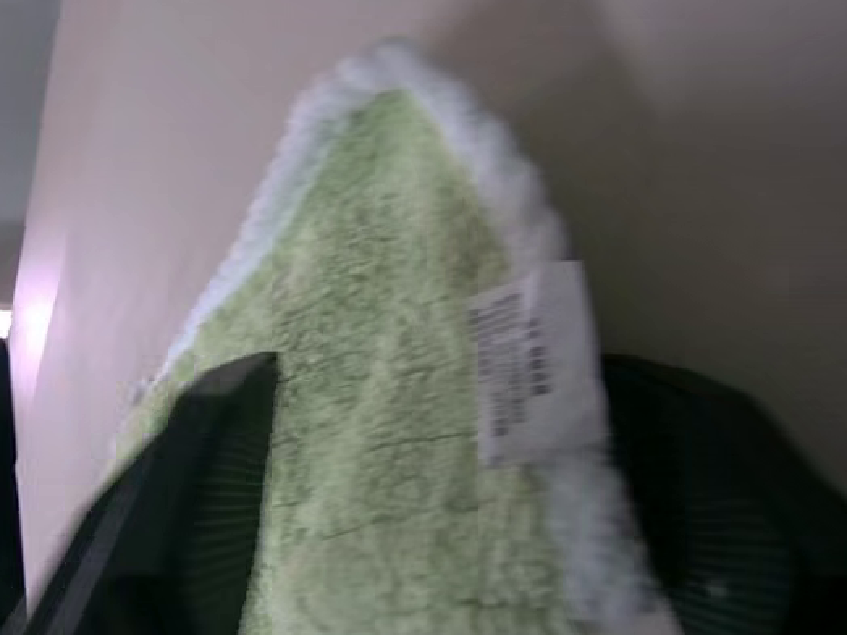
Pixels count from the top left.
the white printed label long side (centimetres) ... 2.3
